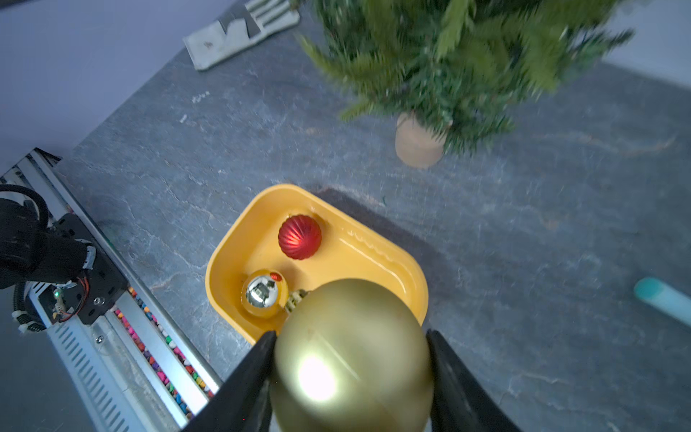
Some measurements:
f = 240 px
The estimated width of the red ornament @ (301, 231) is 6 centimeters.
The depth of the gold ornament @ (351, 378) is 7 centimeters.
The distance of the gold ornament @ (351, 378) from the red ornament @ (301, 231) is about 25 centimeters.
